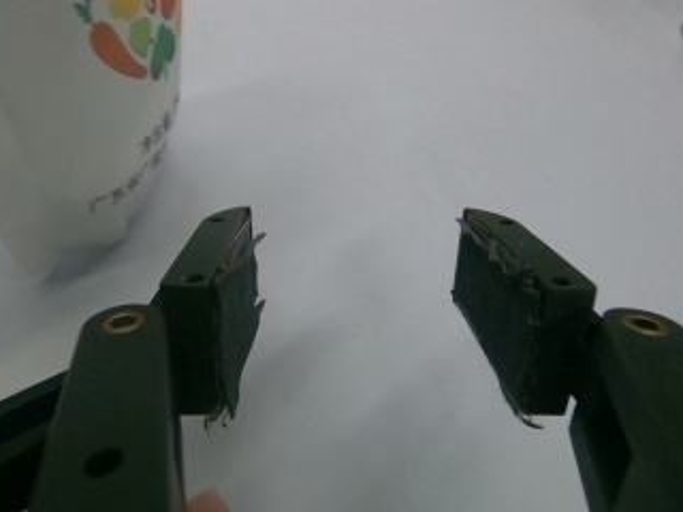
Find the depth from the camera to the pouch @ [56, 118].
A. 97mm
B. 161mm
A
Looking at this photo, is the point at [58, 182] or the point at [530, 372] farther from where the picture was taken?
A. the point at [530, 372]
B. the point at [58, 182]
B
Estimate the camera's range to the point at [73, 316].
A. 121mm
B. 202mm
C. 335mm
A
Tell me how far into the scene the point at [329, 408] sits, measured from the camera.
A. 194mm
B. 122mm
B
